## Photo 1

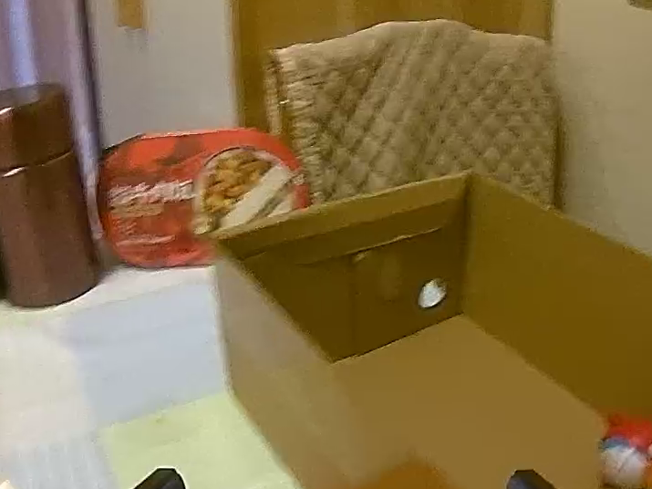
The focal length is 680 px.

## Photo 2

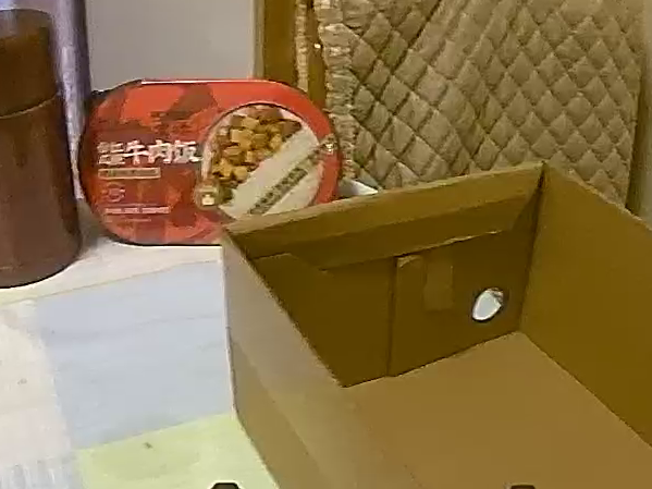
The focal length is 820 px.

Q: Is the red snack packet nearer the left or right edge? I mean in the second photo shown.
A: left
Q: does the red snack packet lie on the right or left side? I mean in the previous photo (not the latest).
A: left
